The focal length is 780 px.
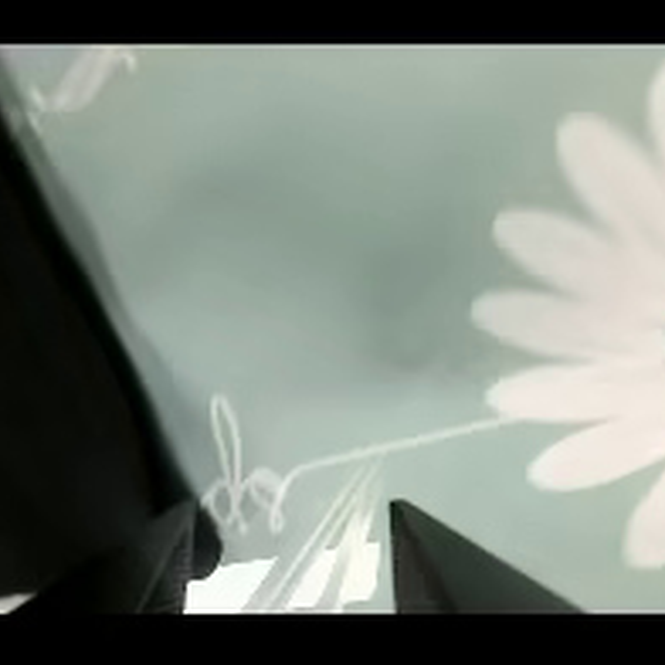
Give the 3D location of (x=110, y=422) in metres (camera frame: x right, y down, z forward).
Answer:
(-0.068, 0.027, 0.232)

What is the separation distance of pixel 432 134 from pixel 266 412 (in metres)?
0.09

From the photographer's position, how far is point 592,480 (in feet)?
0.61

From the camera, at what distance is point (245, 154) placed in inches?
7.44

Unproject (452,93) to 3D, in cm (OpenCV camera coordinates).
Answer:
(2.5, -5.0, 16.8)

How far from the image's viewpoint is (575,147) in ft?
0.53

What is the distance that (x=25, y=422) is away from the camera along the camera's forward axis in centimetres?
23.3

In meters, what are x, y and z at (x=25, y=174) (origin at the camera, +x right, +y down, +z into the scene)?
(-0.086, -0.044, 0.216)

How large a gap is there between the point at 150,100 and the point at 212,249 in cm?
3.9

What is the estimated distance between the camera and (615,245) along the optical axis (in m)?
0.17

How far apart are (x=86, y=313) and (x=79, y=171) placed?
4.3 cm

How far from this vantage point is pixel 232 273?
0.665 ft

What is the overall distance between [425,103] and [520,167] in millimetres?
24

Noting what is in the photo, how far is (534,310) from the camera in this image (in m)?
0.18

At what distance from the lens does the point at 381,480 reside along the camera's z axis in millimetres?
210

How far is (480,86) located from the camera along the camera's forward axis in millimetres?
165

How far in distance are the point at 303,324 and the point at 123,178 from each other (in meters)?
0.06

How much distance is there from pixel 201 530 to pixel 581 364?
0.13m
